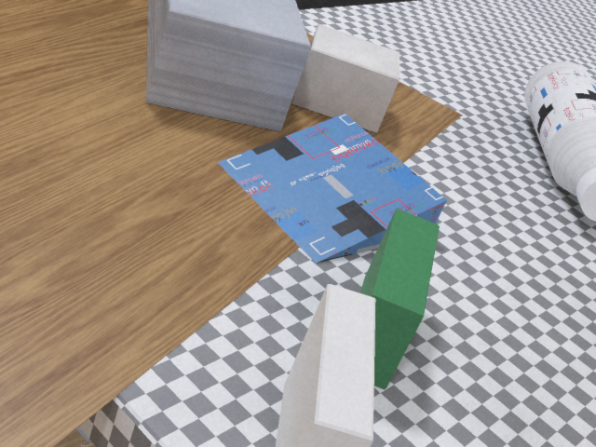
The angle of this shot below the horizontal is 32°.
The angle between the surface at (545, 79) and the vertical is 31°.
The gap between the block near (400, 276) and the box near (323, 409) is 17 millimeters.
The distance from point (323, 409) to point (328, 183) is 200 millimeters.
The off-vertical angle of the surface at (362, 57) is 90°.
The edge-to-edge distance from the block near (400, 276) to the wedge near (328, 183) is 15 millimeters.
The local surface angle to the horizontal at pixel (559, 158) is 85°.
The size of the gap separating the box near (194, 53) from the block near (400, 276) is 121 millimeters.
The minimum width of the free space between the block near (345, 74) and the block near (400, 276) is 147 millimeters.
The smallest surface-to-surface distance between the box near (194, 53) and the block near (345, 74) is 11 millimeters.
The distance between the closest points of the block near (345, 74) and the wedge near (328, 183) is 37 millimeters.
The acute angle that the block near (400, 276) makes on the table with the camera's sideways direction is 77°.
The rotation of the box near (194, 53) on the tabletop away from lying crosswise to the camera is 82°.
